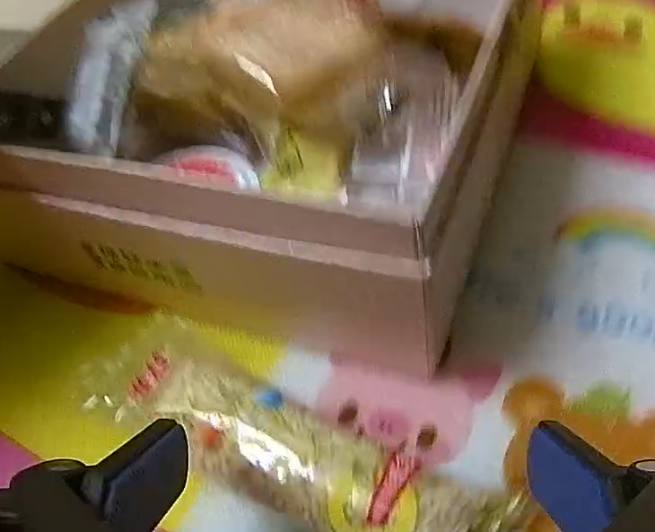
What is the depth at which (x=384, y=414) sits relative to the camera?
0.199 meters

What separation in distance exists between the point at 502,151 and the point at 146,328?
147 millimetres

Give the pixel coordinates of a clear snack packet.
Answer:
(346, 492)

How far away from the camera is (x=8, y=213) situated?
0.749 feet

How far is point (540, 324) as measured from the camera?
212mm

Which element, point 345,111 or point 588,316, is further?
point 345,111

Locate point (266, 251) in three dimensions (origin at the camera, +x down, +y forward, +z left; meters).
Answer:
(-0.004, 0.180, 0.016)

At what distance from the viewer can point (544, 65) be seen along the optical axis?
30.6 cm

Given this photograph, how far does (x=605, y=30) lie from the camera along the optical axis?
320 mm

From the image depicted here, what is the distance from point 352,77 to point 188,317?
0.104 metres

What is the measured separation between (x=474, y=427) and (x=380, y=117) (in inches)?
4.62

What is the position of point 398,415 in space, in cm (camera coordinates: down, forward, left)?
(4.5, 19.9, -2.1)

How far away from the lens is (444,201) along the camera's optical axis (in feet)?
0.565

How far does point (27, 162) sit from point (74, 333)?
0.069 metres

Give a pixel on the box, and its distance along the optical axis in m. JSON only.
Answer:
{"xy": [257, 250], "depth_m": 0.182}

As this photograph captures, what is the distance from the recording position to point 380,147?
24.4 cm

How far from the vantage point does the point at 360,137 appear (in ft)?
0.804

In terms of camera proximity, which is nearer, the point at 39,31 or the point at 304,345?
the point at 304,345

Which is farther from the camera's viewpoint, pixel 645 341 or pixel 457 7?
pixel 457 7
